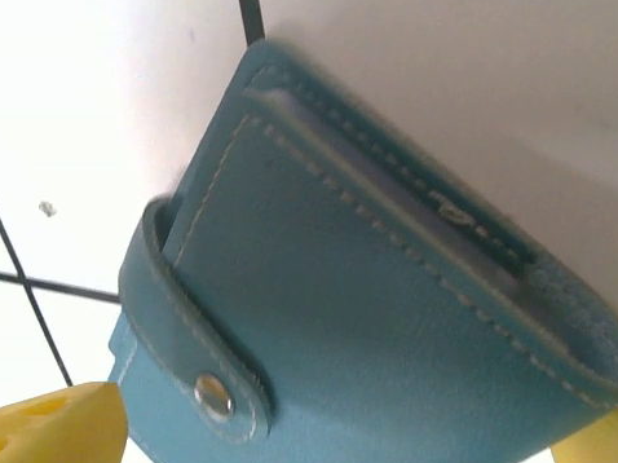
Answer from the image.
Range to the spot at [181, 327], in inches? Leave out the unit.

3.7

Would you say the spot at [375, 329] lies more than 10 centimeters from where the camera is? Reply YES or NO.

NO

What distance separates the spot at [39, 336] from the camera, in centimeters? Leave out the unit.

17.3

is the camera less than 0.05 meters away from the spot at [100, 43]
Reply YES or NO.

NO

